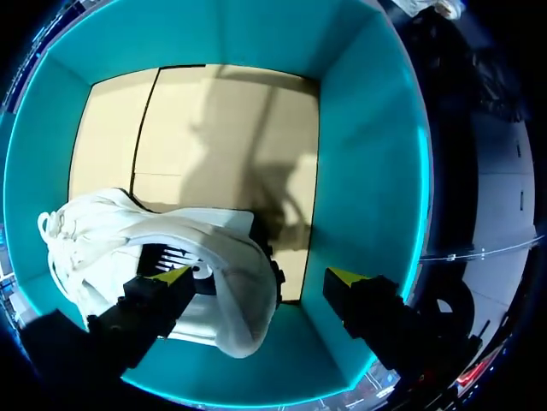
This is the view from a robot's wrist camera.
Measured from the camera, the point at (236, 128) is 18.0 cm away.
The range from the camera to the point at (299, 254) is 19.8 cm.
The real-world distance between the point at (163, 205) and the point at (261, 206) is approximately 10.7 cm.
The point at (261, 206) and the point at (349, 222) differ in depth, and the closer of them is the point at (349, 222).
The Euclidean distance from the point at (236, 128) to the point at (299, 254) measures 15.6 cm.
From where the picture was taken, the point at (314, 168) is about 19.6 cm away.
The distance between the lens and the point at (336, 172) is 15.4 cm.
